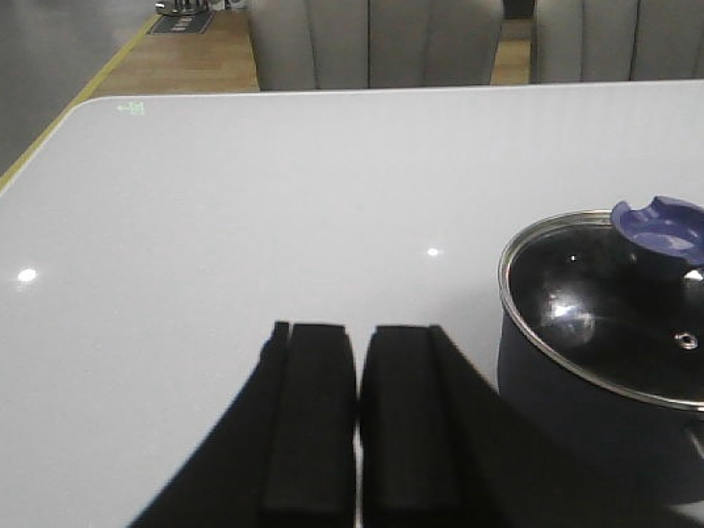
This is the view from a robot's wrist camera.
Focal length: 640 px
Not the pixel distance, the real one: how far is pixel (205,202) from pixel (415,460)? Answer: Pixel (205,202) and pixel (415,460) sit about 58.6 centimetres from each other.
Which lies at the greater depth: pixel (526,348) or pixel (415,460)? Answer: Between pixel (526,348) and pixel (415,460), the one lying at greater depth is pixel (526,348).
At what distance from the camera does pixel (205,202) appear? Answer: Pixel (205,202) sits 64.3 centimetres from the camera.
